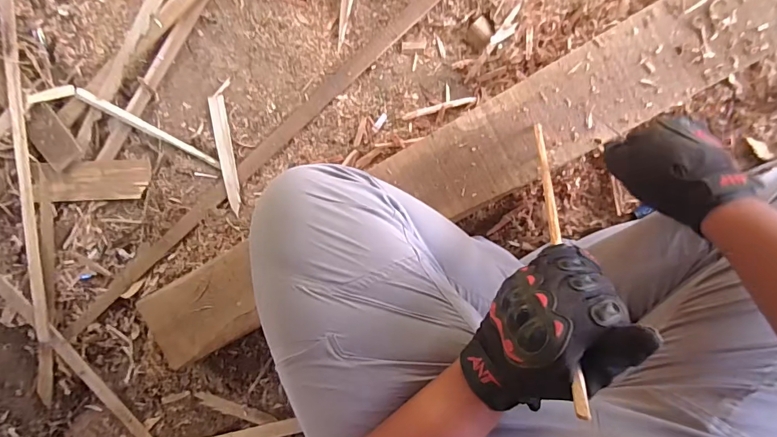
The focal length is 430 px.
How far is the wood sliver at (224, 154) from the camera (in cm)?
64.2
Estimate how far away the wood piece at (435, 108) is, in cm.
61.6
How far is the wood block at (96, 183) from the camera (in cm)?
65.6
